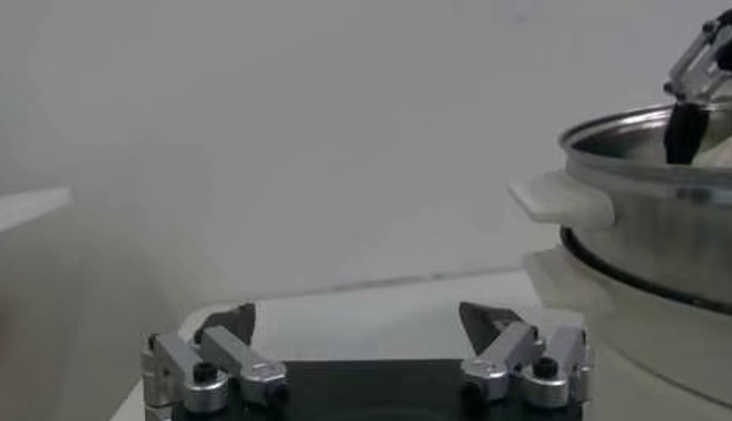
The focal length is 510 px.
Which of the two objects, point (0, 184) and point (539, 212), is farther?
point (0, 184)

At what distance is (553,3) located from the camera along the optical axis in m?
0.62

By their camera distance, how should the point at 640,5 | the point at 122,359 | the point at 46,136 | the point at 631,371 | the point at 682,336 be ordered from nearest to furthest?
the point at 682,336
the point at 631,371
the point at 640,5
the point at 46,136
the point at 122,359

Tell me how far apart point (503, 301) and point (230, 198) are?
1.236ft

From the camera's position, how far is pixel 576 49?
2.083 ft

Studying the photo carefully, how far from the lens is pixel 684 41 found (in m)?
0.63

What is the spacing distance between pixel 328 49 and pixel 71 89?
0.35m

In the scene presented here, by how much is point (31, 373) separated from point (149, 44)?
21.32 inches

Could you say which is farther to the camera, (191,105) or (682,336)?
(191,105)

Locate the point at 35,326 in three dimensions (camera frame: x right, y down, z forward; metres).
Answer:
(-0.503, 0.177, 0.749)

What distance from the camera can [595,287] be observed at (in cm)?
33.0

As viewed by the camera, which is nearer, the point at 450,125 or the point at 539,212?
the point at 539,212

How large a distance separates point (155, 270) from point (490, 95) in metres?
0.52

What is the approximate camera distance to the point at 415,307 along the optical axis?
642mm

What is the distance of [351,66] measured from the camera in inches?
25.44

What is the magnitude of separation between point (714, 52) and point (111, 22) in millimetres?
647

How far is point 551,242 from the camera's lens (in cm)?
70.0

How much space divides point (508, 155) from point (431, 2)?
0.21 m

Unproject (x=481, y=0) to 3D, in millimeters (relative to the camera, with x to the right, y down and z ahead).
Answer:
(140, -255, 623)

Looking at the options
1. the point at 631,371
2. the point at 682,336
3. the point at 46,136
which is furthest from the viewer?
the point at 46,136

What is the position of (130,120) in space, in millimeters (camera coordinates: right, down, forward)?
(-319, -121, 669)

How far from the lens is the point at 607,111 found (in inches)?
25.75

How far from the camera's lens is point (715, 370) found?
279 millimetres
